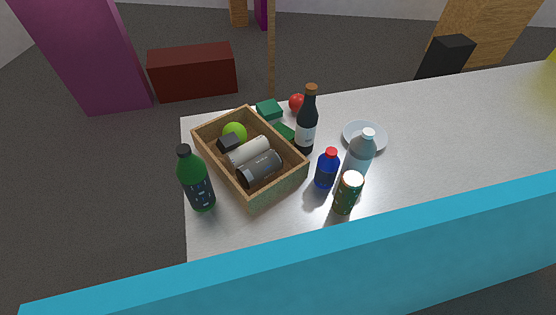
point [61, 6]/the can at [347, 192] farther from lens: Point [61, 6].
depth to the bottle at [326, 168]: 0.667 m.
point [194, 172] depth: 0.570 m.
